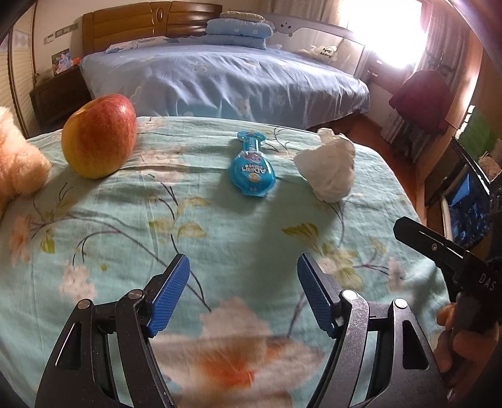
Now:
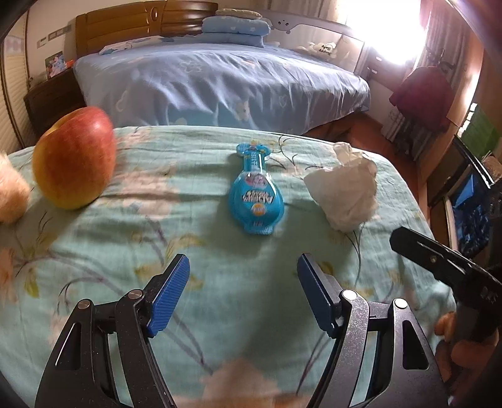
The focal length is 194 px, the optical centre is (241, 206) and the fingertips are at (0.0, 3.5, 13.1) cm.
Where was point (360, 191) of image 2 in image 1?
[337, 164]
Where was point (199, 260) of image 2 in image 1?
[204, 216]
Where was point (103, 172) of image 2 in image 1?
[126, 147]
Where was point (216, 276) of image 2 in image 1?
[217, 228]
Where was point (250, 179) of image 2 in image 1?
[248, 156]
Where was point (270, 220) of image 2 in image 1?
[264, 186]
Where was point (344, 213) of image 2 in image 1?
[326, 183]
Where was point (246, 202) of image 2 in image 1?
[244, 172]
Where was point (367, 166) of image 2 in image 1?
[344, 144]
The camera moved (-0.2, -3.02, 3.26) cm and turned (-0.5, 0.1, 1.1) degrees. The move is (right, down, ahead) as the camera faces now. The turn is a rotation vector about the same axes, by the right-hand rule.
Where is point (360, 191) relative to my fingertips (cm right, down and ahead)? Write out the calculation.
In image 1: (337, 164)
Lens distortion: too large to triangulate
Depth by eye ≈ 12.7 cm
Right of the camera ≈ 9.0 cm
Down from the camera ≈ -1.1 cm
Offset = (right, down, depth) - fingertips = (9.0, -1.1, 12.7) - (0.0, 3.5, 13.1) = (9.0, -4.6, -0.4) cm
Between the fingers? no
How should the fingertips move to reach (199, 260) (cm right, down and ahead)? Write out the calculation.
In image 1: (204, 216)
Lens distortion: small
With the camera's turn undone = (204, 216) rotated by (0.5, -0.1, -1.1) degrees = (204, 215)
Shift in y = 215 - 260 = -45 px
Pixels from centre = 215 - 206 = 9 px
Depth = (focal length · move down - pixels from centre · move ahead) / shift = (194 · (-3.02) - 9 · 3.26) / (-45) = (-585.88 - 29.34) / (-45) = -615.22 / (-45) = 13.7 cm
Right of the camera ≈ -3.1 cm
Down from the camera ≈ 4.0 cm
Offset = (right, down, depth) - fingertips = (-3.1, 4.0, 13.7) - (0.0, 3.5, 13.1) = (-3.1, 0.5, 0.6) cm
Between the fingers? maybe
